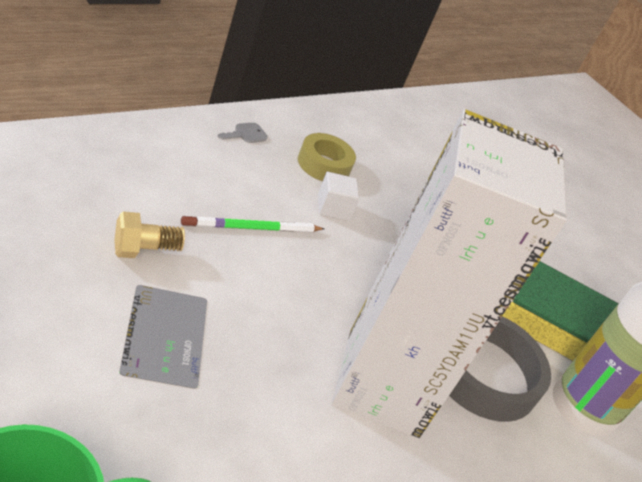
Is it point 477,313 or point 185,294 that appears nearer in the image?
point 477,313

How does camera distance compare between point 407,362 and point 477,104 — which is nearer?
point 407,362

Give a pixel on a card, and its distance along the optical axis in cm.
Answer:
(164, 337), 59.5 cm

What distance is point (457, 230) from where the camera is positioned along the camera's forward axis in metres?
0.487

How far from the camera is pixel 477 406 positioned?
2.075ft

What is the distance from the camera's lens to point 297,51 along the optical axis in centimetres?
231.9

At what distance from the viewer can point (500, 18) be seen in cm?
380.4

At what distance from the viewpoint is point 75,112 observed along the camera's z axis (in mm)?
2316

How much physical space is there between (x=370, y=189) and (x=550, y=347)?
0.737 ft

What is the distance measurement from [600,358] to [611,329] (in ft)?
0.080

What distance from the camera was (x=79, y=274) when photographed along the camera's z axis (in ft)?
2.016

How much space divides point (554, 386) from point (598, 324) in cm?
7.4

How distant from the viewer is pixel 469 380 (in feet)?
2.059

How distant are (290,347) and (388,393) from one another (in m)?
0.088

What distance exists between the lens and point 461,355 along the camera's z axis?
21.47 inches

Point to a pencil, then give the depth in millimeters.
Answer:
(249, 224), 706 millimeters

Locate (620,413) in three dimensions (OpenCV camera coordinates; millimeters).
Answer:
(230, 132, 644)

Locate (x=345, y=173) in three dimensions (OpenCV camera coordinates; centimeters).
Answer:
(2.3, -6.4, 79.7)

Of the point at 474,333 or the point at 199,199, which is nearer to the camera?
the point at 474,333
